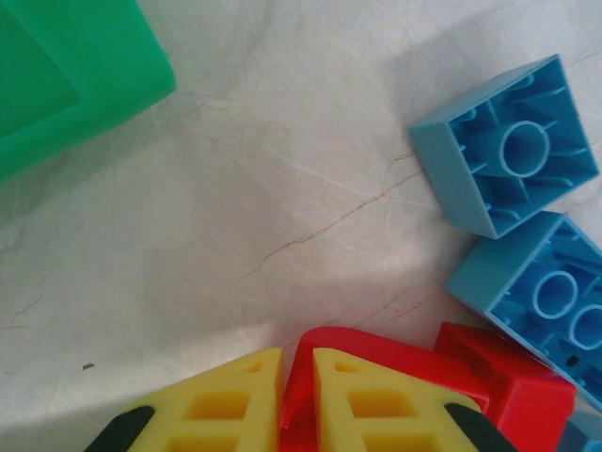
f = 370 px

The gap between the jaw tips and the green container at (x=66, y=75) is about 78 mm.
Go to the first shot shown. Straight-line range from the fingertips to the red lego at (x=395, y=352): 27 mm.
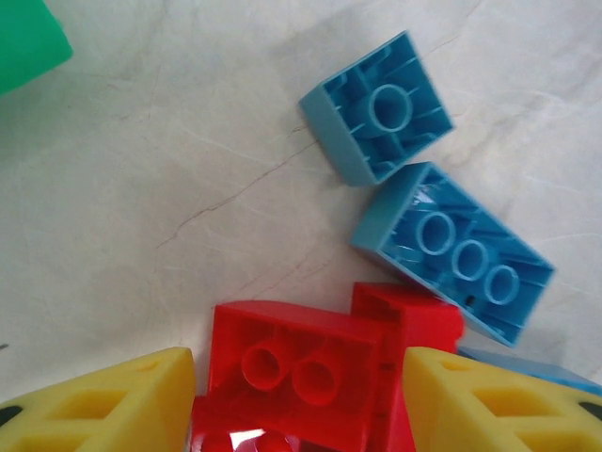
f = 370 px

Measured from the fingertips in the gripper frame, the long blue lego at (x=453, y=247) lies 49 mm right, 16 mm up and 32 mm forward.
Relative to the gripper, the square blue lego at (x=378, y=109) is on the right.
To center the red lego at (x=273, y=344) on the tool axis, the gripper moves 7 mm left and 3 mm up.
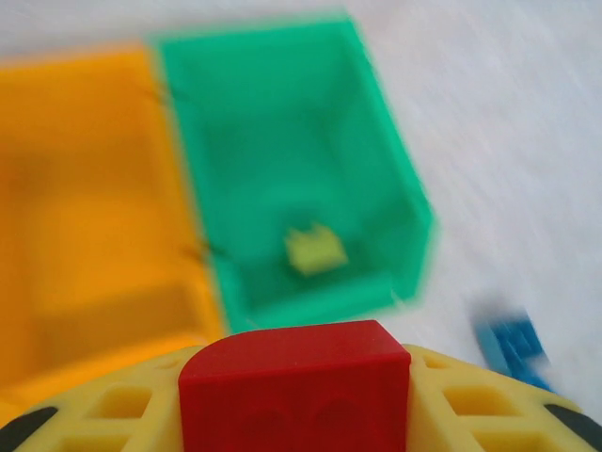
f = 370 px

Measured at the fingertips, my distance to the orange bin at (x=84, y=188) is 222 mm.
